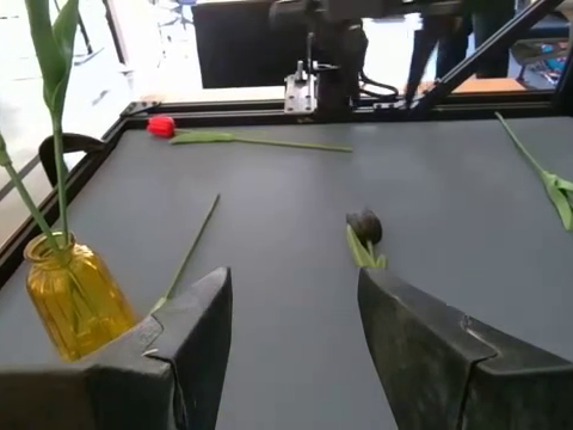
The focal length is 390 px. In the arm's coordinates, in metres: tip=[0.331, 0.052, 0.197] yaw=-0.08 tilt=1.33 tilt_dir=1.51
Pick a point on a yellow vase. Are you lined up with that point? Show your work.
Yellow vase: pixel (78, 293)
Spot straight below the gripper: below the picture
Gap right in the picture ≈ -0.152 m
Gap up in the picture ≈ 0.123 m
Picture right, in the arm's axes = (cos(yaw), sin(yaw)) = (cos(-0.08), sin(-0.08)) = (0.997, -0.080)
Picture up, in the arm's axes = (-sin(yaw), cos(yaw)) = (0.080, 0.997)
Move = gap right × picture right + gap up × picture up = -0.152 × (0.997, -0.080) + 0.123 × (0.080, 0.997) = (-0.142, 0.135) m
Target = tip + move = (0.331, 0.052) + (-0.142, 0.135) = (0.189, 0.187) m
Distance to move = √((-0.142)² + 0.135²) = 0.196 m
Lined up (within 0.02 m)? 0.196 ≥ 0.02, so no
